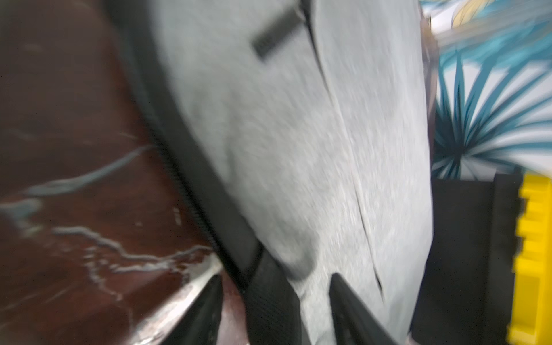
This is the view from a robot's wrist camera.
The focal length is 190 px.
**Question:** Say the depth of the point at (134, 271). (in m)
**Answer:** 0.083 m

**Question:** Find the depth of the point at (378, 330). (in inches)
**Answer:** 2.4 in

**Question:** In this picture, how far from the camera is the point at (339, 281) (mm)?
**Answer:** 84 mm

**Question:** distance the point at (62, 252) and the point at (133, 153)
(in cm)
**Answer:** 4.0 cm

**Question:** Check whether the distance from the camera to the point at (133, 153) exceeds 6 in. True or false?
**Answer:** False

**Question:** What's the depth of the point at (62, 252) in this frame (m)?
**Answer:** 0.069 m

